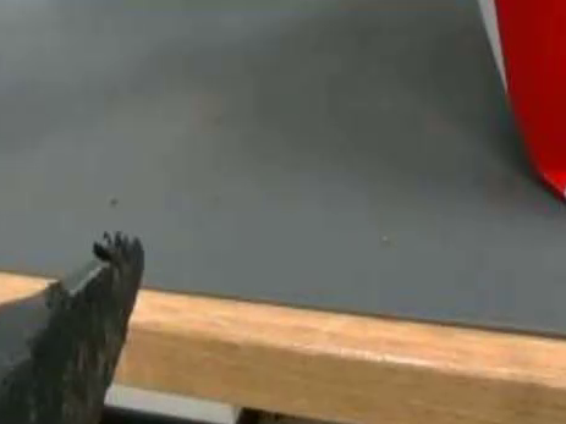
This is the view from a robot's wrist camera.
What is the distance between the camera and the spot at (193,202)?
296 mm.

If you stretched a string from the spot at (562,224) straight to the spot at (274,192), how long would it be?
134 mm.

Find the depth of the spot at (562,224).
247 mm.

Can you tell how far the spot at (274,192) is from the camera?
294 mm.

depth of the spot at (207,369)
242 mm.

